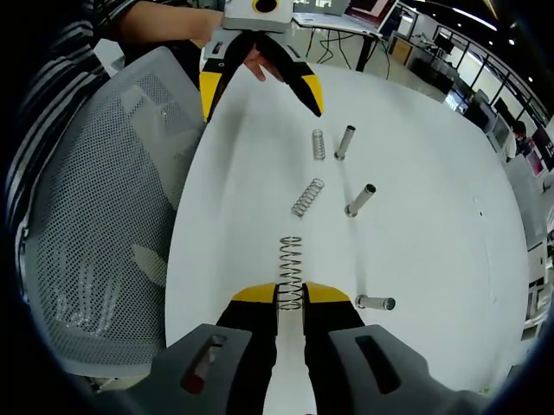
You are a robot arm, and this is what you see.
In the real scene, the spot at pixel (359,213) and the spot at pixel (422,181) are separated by 6 in, point to point.
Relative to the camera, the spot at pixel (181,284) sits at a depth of 7 in.
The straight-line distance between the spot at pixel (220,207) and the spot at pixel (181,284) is 4 in.
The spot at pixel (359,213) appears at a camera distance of 9 in.
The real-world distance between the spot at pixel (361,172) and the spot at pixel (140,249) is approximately 13 in.
